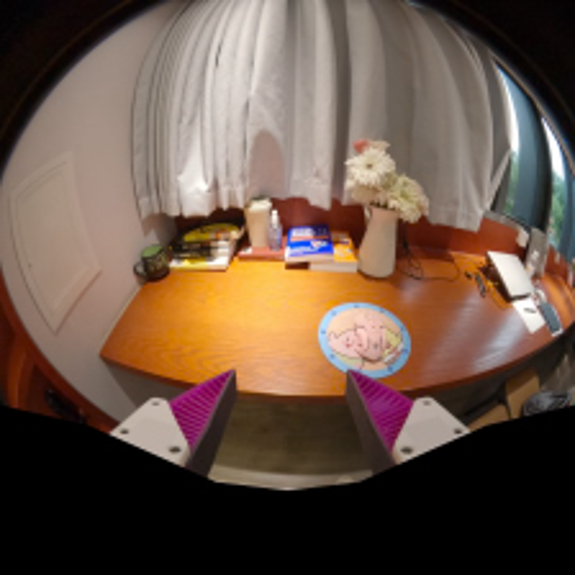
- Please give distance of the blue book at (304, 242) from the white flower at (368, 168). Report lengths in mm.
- Roughly 324 millimetres in a straight line.
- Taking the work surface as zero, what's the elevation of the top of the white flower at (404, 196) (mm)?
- It reaches 302 millimetres.
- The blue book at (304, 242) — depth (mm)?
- Estimated at 711 millimetres.
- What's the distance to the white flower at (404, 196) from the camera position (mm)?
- Somewhere near 462 millimetres.
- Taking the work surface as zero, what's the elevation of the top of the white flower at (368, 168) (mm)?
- Its top is 365 millimetres up.
